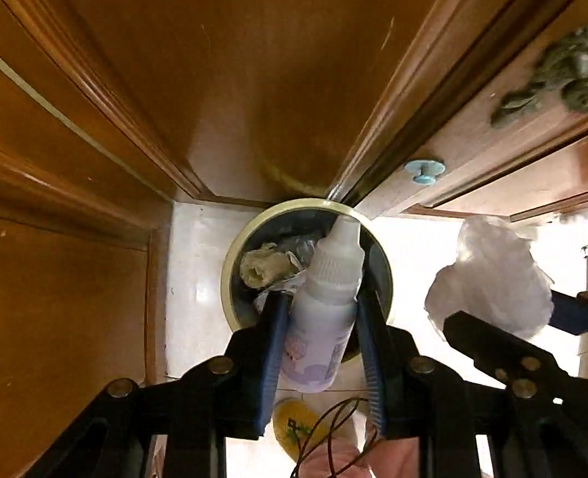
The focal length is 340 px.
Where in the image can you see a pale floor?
[190,261]

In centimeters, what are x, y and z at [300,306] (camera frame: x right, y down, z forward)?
(0.2, 2.4, 12.1)

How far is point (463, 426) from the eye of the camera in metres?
0.059

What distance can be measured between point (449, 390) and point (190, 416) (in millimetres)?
61

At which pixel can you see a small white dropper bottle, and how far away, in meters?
(322,305), 0.118 meters

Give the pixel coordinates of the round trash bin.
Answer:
[231, 305]

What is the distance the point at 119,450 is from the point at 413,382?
74mm

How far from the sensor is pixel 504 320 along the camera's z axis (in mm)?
131

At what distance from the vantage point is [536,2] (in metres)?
0.093

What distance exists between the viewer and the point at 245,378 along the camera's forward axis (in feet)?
0.274

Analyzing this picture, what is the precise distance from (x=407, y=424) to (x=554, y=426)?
0.037 m

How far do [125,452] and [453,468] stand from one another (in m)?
0.069

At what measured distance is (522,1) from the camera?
96 mm

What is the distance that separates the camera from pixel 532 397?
62 mm

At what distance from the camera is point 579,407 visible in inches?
2.58

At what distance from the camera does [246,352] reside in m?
0.094

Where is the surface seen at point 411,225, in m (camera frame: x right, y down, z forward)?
(0.260, -0.028, 0.721)
